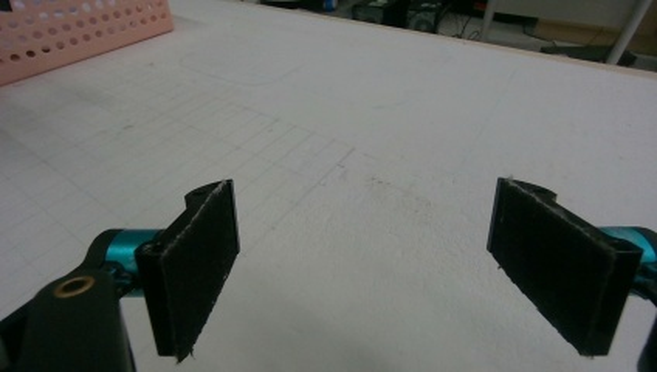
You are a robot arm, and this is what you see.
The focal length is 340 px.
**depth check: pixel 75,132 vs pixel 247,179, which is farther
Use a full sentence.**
Looking at pixel 75,132 and pixel 247,179, the one further back is pixel 75,132.

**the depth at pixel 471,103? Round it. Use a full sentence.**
The distance from the camera to pixel 471,103 is 31 centimeters.

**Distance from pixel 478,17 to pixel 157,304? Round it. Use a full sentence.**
The vector from pixel 157,304 to pixel 478,17 has a length of 262 centimeters.

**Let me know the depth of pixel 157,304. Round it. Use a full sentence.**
The camera's distance to pixel 157,304 comes out to 7 centimeters.

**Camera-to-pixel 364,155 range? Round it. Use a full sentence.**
The camera is separated from pixel 364,155 by 25 centimeters.

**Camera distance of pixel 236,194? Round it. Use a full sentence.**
Pixel 236,194 sits 23 centimeters from the camera.

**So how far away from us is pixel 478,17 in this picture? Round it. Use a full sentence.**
Pixel 478,17 appears at a camera distance of 220 centimeters.

